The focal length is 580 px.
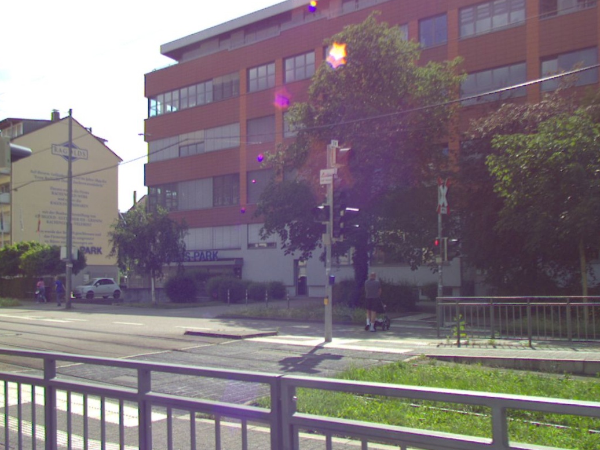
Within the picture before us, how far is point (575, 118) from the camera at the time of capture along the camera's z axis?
1918 centimetres

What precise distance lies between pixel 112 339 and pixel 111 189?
50792 mm

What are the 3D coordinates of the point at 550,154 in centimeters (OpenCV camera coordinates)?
(746, -204, 1891)

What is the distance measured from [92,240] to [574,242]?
1972 inches

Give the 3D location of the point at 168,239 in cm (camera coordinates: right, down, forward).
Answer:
(-709, 75, 3051)

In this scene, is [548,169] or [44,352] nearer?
[44,352]

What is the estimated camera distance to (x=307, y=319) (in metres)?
22.1

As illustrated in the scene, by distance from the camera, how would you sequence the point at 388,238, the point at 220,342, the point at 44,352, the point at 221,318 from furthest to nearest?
1. the point at 388,238
2. the point at 221,318
3. the point at 220,342
4. the point at 44,352

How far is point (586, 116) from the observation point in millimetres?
19452

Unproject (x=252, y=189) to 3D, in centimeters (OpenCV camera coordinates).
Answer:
(-403, -287, 4782)

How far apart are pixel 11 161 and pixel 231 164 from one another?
139 ft

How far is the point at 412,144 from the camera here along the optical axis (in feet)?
90.7

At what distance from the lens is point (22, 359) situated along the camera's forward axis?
1012 centimetres

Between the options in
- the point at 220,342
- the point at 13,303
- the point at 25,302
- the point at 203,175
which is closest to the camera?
the point at 220,342

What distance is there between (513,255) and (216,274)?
26.1 m

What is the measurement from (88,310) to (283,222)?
12.3 m

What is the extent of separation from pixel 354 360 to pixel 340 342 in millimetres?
3082

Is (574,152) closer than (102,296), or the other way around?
(574,152)

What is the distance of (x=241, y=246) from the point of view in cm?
4770

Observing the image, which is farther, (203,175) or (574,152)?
(203,175)

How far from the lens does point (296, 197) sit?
2984 cm

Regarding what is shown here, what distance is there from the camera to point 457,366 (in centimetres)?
1002

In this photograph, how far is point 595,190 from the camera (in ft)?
58.4
